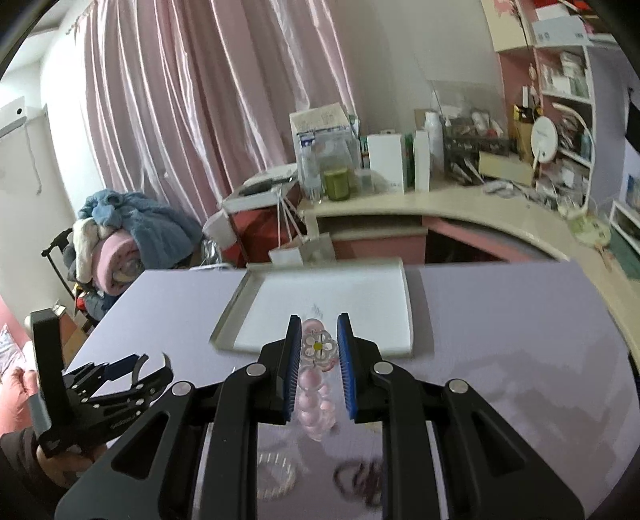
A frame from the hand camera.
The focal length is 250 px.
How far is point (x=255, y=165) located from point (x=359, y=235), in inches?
25.0 in
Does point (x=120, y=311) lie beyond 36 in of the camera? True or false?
false
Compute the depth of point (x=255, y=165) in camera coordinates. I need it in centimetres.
107.1 cm
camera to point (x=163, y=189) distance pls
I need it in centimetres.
117.8 cm
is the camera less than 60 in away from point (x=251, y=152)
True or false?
true
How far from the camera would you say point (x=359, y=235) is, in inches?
30.3 in
